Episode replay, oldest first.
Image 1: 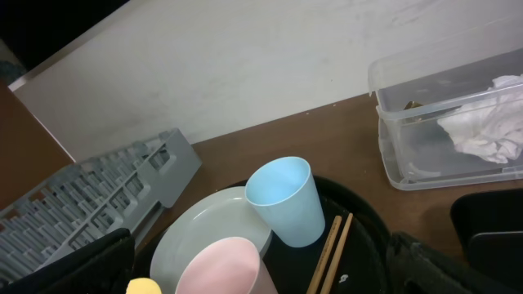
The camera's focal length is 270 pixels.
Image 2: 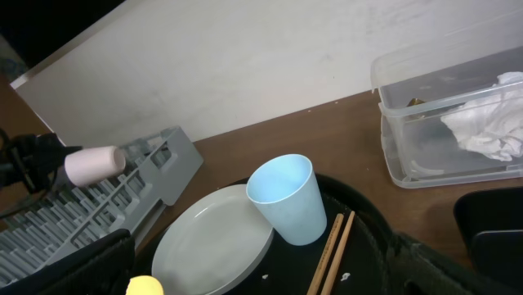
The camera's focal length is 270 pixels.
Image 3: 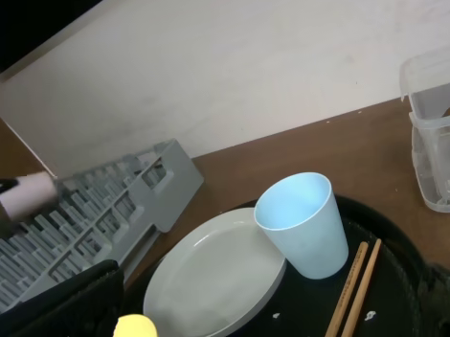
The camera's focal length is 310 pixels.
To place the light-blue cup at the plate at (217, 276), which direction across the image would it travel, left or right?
Left
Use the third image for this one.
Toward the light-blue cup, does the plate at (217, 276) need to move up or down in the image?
Up
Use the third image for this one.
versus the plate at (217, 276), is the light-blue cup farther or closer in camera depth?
Closer
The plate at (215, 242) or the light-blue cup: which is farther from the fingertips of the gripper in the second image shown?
The plate
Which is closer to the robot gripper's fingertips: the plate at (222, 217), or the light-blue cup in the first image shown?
The light-blue cup
